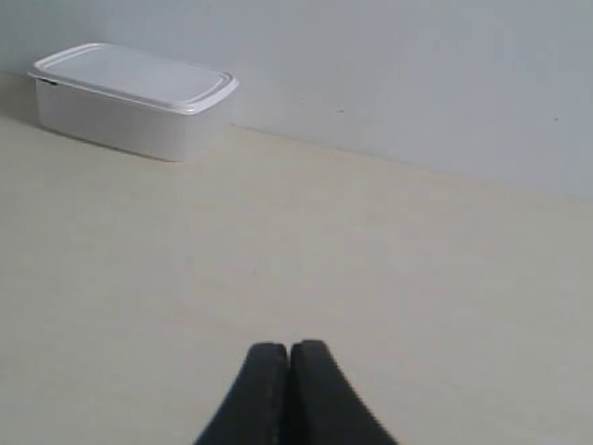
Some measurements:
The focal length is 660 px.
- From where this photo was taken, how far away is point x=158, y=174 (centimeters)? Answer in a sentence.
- It's 61.7 cm away.
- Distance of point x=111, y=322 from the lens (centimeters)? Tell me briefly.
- Roughly 43.0 cm.
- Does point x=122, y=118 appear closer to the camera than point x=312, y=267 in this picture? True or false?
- false
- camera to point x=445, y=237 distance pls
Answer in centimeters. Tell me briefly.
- Approximately 59.0 cm.
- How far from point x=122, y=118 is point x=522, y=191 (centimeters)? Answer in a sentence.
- My estimate is 41.5 cm.
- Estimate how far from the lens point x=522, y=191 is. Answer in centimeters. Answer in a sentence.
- Point x=522, y=191 sits about 70.1 cm away.
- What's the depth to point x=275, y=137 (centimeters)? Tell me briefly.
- Somewhere near 73.0 cm.
